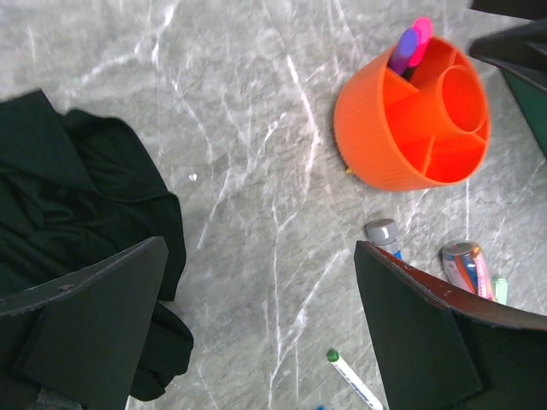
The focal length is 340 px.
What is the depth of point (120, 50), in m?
0.29
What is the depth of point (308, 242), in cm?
35.8
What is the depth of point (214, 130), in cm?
32.6
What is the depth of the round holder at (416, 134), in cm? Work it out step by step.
Actual span ≈ 14.1 cm
Opposite edges: (336, 139), (485, 100)
Apparent span = √((485 - 336)² + (139 - 100)²) = 154 px
Depth = focal length · actual span / apparent span = 340 · 14.1 / 154 = 31.1 cm
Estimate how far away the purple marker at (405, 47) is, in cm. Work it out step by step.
Actual span ≈ 3.7 cm
Opposite edges: (393, 70), (415, 30)
Apparent span = √((415 - 393)² + (70 - 30)²) = 46 px
Depth = focal length · actual span / apparent span = 340 · 3.7 / 46 = 27.3 cm
